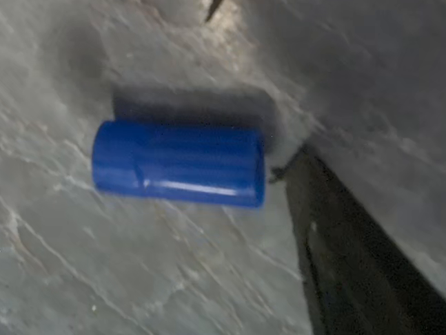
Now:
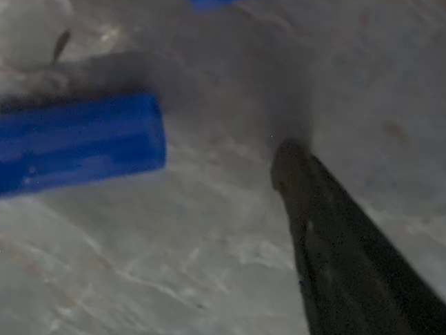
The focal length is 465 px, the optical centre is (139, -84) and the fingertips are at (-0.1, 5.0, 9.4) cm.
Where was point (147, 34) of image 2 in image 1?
[309, 1]
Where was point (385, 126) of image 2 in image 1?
out of view
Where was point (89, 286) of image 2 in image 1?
[219, 255]
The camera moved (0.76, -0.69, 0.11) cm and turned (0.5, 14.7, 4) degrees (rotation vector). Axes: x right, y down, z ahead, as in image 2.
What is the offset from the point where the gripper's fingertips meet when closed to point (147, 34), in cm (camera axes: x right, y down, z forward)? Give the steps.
In image 1: (309, 1)
Lens distortion: small
Without the rotation = (309, 1) rotated by (-0.5, -14.7, -4) degrees = (188, -7)
Disparity in x = 188 - 147 = 41 px
Pixels from centre = 188 - 139 = 49 px
Depth = (focal length · move right - pixels from centre · move ahead) / disparity = (465 · 0.76 - 49 · 0.11) / 41 = (353.4 - 5.39) / 41 = 348.01 / 41 = 8.5 cm
Right of the camera ≈ 0.1 cm
Down from the camera ≈ 2.0 cm
From the fingertips = (right, down, depth) - fingertips = (0.1, 2.0, 8.5) - (-0.1, 5.0, 9.4) = (0.2, -3.0, -0.9) cm
Is that point where the fingertips would close? no
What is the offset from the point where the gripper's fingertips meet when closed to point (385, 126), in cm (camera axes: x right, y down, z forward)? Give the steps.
In image 1: out of view, so can't triangulate
Depth ≈ 9.0 cm
Right of the camera ≈ 4.7 cm
Down from the camera ≈ 3.8 cm
From the fingertips = (right, down, depth) - fingertips = (4.7, 3.8, 9.0) - (-0.1, 5.0, 9.4) = (4.8, -1.2, -0.4) cm
Is that point where the fingertips would close? maybe
